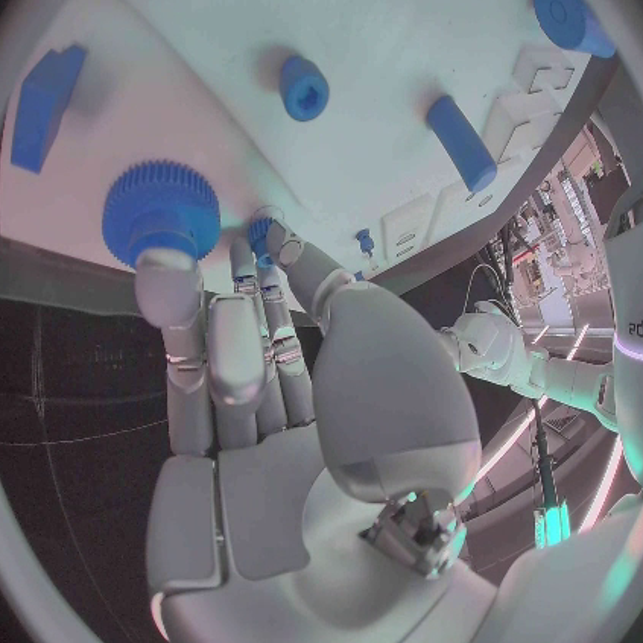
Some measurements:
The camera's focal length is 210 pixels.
direct distance the blue gear at (157, 212)–the spot at pixel (146, 231): 8 mm
the spot at pixel (146, 231) distance from viewpoint: 62 mm
farthest of the spot at pixel (437, 219) and the blue gear at (157, 212): the spot at pixel (437, 219)
camera depth of the spot at pixel (382, 171): 100 mm
the spot at pixel (364, 272) range from camera: 298 mm
